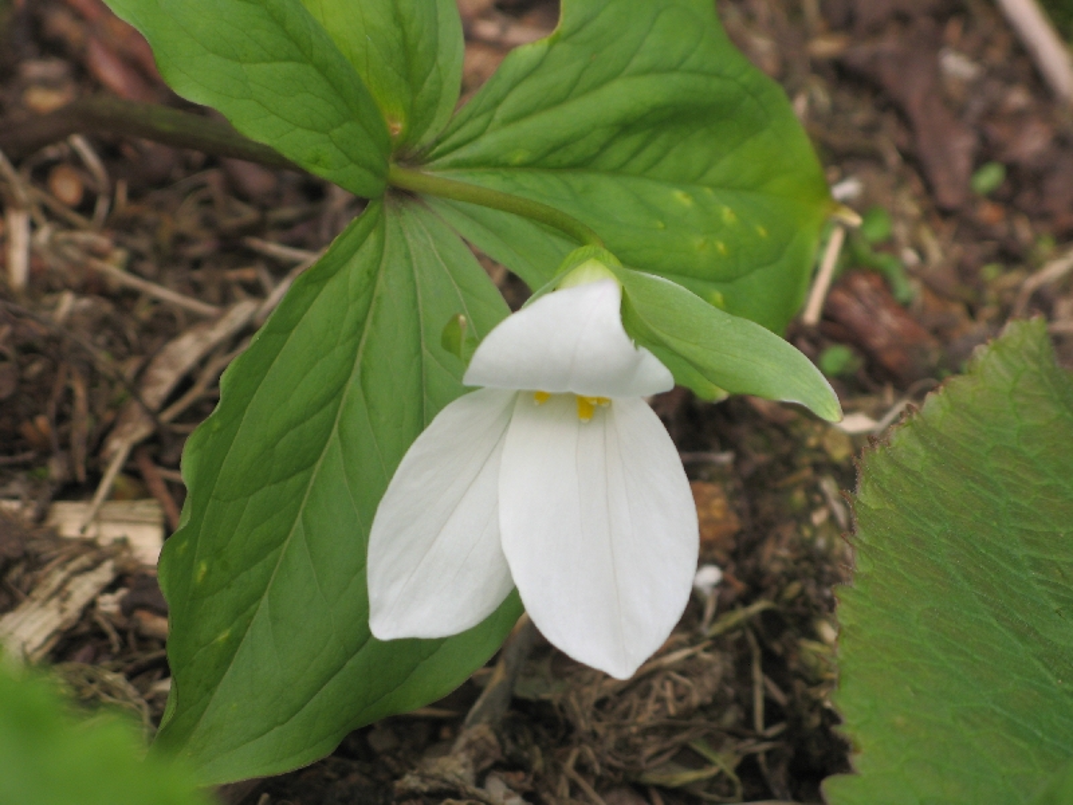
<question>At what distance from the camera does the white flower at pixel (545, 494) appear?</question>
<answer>About 0.215 m from the camera.</answer>
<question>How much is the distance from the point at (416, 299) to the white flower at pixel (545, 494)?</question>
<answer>~0.064 m</answer>
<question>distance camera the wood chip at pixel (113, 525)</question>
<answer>Depth: 0.294 m.</answer>
